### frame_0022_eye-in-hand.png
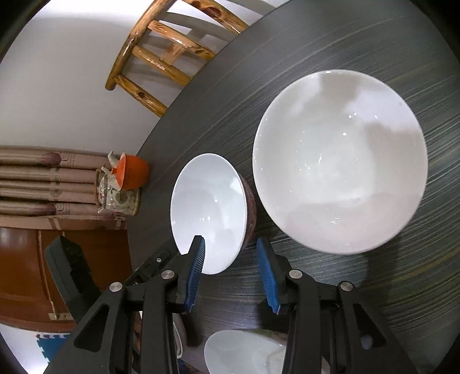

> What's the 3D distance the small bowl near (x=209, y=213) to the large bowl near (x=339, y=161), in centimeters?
About 14.6 cm apart.
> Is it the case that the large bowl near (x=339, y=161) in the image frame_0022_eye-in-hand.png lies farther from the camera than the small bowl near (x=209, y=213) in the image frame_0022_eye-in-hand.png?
no
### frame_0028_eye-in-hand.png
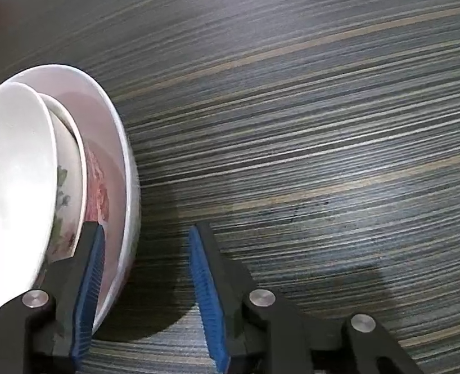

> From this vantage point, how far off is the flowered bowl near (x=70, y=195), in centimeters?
10.6 cm, roughly.
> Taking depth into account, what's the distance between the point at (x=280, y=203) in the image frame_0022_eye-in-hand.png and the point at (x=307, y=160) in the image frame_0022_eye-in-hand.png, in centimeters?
I get 4.2 cm.
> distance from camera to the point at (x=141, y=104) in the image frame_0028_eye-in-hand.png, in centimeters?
It's roughly 19.4 cm from the lens.
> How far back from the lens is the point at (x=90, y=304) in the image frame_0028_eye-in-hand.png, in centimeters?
It's roughly 8.1 cm from the lens.
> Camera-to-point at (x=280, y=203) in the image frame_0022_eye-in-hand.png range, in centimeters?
Its depth is about 10.8 cm.
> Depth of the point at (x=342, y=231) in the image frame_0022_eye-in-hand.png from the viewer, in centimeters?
It's 8.5 cm away.
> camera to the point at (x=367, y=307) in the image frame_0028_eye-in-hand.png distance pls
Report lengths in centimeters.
Its depth is about 13.7 cm.
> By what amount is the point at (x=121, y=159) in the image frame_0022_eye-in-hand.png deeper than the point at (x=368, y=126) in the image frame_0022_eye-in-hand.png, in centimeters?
The gap is 25.2 cm.
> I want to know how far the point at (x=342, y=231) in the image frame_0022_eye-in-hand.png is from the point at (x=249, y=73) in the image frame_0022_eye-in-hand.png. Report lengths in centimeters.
Looks like 21.3 cm.
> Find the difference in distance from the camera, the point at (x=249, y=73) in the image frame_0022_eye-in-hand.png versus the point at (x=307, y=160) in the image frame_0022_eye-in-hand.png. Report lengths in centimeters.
7.3 cm, approximately.
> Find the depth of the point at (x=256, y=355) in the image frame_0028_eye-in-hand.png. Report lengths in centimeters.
Depth: 7.1 cm.
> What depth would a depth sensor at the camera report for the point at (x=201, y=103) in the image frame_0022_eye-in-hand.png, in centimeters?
Somewhere near 26.0 cm.
